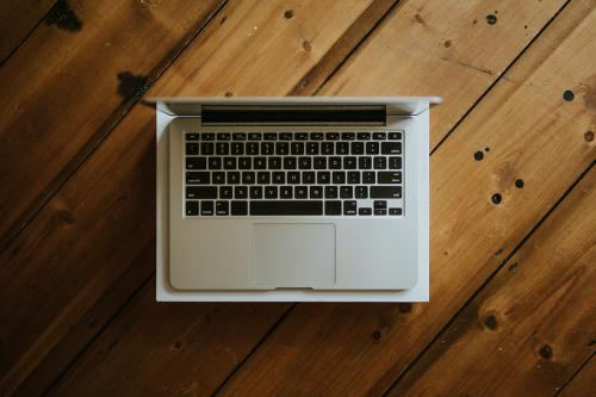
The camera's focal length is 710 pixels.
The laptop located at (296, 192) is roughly 0.33 m across.
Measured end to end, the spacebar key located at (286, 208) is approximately 0.09 m.
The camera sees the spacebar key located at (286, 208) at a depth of 0.90 m.
